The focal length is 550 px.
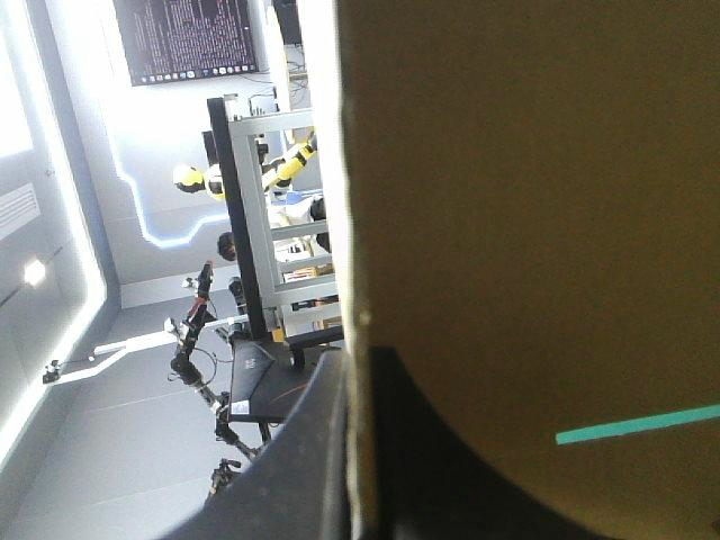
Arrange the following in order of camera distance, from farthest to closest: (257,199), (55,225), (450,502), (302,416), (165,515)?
(55,225) → (165,515) → (257,199) → (302,416) → (450,502)

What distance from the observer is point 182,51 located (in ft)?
16.117

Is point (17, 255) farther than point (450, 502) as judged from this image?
Yes

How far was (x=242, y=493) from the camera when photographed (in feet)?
0.225

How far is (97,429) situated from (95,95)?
2.723 meters

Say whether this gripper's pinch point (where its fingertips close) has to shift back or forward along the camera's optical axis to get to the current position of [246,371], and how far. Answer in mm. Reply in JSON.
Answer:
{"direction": "forward", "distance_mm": 1259}

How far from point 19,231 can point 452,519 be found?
4569 millimetres

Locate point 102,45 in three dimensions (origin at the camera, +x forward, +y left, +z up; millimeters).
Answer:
(4710, 2113, 1652)

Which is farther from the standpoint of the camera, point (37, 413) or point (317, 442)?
point (37, 413)

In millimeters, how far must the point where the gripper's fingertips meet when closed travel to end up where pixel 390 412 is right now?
32

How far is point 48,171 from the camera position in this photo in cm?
442.6

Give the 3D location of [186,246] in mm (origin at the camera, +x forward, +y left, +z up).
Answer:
(5204, 1577, -44)

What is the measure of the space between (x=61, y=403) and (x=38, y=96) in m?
2.337

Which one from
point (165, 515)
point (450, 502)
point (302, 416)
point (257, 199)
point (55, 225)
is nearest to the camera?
point (450, 502)

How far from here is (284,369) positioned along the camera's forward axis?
53.68 inches

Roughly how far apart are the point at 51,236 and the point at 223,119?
11.927ft

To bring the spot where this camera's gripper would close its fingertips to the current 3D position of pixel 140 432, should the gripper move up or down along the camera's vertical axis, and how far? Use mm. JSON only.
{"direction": "down", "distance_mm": 1277}

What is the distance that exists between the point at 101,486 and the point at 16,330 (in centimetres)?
120.6

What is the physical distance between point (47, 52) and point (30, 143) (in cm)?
80.9

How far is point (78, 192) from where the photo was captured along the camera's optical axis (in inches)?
183.04

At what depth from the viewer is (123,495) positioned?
3398 mm

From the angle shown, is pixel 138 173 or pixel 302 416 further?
pixel 138 173

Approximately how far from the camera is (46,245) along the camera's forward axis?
13.967ft

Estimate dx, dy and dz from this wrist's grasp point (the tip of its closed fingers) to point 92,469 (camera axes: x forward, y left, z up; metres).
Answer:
(3.445, 1.664, -1.413)

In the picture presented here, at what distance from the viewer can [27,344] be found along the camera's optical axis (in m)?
3.857

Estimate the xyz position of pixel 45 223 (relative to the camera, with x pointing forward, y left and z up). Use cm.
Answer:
(428.1, 235.9, 14.5)

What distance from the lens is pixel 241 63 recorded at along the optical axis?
5.079 meters
